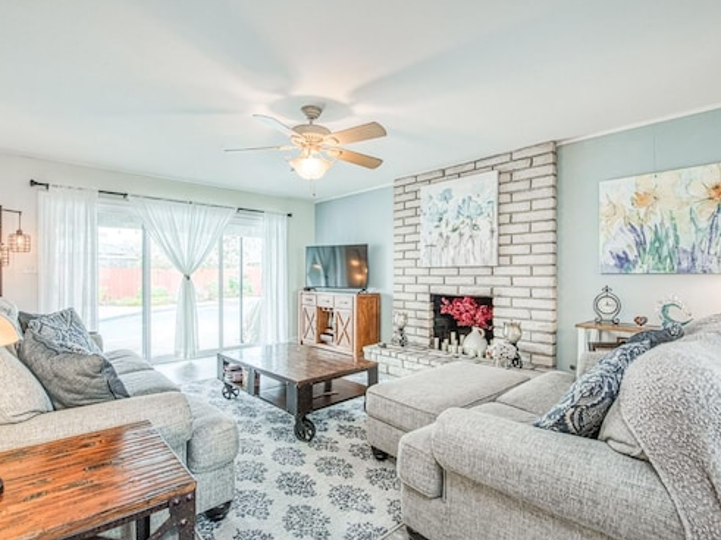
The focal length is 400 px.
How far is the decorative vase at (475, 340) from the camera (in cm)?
412.5
